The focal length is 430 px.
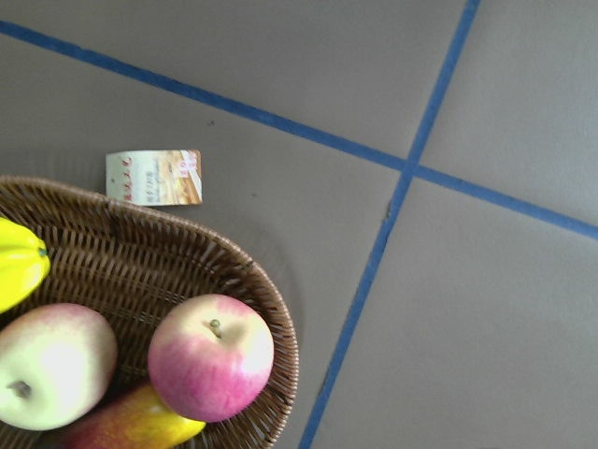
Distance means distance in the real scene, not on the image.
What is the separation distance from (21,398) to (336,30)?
0.311 metres

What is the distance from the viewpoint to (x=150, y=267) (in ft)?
0.990

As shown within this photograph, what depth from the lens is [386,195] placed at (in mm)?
330

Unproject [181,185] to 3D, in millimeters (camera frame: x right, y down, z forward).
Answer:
(-87, -28, 319)

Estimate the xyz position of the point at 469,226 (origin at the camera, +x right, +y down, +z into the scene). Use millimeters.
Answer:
(131, 3, 334)

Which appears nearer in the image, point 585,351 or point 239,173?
point 239,173

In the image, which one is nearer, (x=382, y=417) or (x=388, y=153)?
(x=388, y=153)

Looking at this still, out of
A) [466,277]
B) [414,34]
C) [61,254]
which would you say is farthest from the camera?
[466,277]

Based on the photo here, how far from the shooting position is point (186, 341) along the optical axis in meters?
0.244

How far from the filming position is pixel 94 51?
31.1 cm

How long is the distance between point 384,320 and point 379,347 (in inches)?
0.89

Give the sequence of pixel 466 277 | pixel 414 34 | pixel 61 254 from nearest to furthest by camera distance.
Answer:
pixel 61 254, pixel 414 34, pixel 466 277

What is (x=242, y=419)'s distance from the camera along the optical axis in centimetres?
30.3

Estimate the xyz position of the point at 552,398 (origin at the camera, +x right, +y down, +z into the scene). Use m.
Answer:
(0.207, 0.144, 0.353)

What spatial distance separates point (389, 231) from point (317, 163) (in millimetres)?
76

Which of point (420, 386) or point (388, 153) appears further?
point (420, 386)

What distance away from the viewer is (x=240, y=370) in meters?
0.243

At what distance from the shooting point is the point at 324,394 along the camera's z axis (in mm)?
348

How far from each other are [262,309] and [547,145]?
247 mm

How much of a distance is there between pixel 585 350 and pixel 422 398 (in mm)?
138

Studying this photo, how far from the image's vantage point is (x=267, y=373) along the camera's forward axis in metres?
0.260

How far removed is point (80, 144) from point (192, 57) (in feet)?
0.342

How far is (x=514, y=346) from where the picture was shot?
0.347 meters
